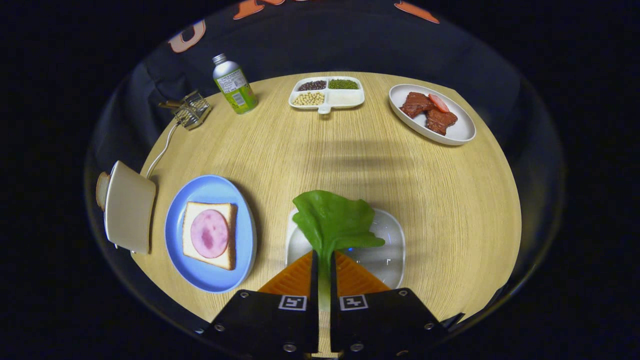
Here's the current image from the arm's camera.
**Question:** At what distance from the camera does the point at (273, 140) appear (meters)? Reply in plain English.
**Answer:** The z-distance from the camera to the point at (273, 140) is 0.276 meters.

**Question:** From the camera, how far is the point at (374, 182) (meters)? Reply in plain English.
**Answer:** Measured from the camera, the point at (374, 182) is 0.221 meters away.

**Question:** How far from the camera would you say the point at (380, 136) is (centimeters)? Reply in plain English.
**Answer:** The distance from the camera to the point at (380, 136) is 25.3 centimeters.

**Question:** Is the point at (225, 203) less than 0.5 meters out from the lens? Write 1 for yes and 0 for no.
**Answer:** 1

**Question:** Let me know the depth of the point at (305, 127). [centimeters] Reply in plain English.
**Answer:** Along the camera's viewing axis, the point at (305, 127) is 27.9 centimeters out.

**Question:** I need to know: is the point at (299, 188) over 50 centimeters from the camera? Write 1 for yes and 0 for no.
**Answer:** 0

